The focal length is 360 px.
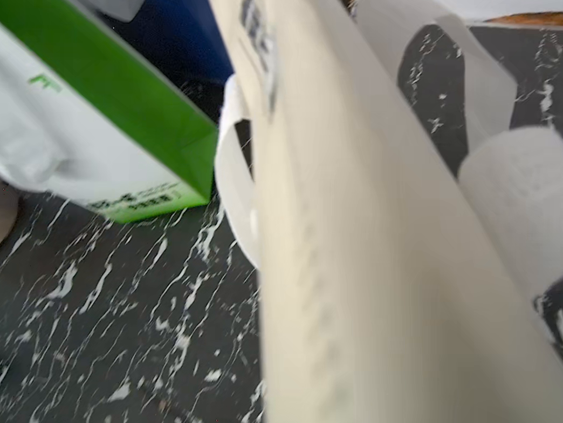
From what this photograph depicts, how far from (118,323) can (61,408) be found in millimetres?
82

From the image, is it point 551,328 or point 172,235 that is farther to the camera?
point 172,235

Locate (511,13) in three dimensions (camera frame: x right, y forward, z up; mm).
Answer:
(254, 346, 205)

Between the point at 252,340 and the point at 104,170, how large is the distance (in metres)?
0.196

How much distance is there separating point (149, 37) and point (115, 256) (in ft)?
0.799

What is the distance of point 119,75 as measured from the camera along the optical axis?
340 mm

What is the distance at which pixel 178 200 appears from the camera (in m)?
0.418

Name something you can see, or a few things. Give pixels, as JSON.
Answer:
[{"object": "takeout bag", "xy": [385, 246]}]

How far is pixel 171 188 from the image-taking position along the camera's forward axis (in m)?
0.398

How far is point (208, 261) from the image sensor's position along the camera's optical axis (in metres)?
0.400

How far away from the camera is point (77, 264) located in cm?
48.9

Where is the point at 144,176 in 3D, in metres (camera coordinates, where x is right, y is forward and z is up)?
(-0.124, 0.377, 0.033)

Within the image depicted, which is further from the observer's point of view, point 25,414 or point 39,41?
point 25,414

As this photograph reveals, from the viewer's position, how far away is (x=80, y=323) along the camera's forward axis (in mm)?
448

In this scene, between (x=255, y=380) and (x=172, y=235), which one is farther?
(x=172, y=235)

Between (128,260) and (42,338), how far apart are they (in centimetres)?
11.5

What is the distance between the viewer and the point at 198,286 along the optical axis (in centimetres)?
39.3

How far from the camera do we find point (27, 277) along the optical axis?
52.3cm
